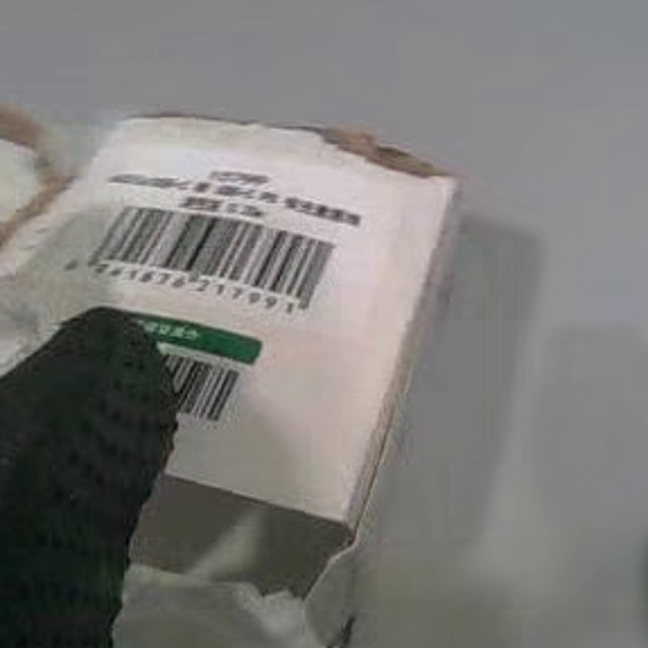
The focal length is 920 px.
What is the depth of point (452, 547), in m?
0.122
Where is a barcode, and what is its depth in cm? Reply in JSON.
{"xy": [199, 244], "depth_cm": 13.4}
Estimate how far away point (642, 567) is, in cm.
11.5
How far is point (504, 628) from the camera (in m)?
0.112
